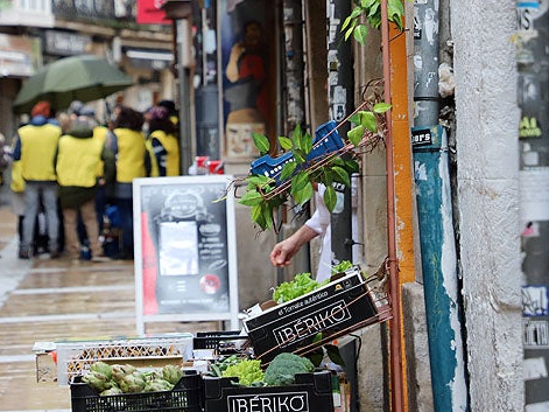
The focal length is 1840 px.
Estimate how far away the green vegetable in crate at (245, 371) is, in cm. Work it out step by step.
Edge pixels: (222, 372), (264, 374)
True span ≈ 16.3 cm
Span in the image = √((264 - 222)² + (374 - 372)²) = 42 px
Depth = focal length · true span / span in the image = 1840 · 16.3 / 42 = 714.1 cm
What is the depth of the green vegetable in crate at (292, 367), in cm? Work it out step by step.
Edge pixels: (263, 383), (308, 359)
True span ≈ 19.6 cm
Span in the image = √((308 - 263)² + (383 - 359)²) = 51 px
Depth = focal length · true span / span in the image = 1840 · 19.6 / 51 = 707.1 cm
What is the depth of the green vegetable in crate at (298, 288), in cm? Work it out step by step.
Edge pixels: (275, 302), (324, 281)
True span ≈ 22.2 cm
Span in the image = √((324 - 275)² + (302 - 281)²) = 53 px
Depth = focal length · true span / span in the image = 1840 · 22.2 / 53 = 770.7 cm
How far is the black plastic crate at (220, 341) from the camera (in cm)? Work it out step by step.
Edge pixels: (193, 342), (247, 342)
True span ≈ 23.2 cm
Span in the image = 247 - 193 = 54 px
Depth = focal length · true span / span in the image = 1840 · 23.2 / 54 = 790.5 cm
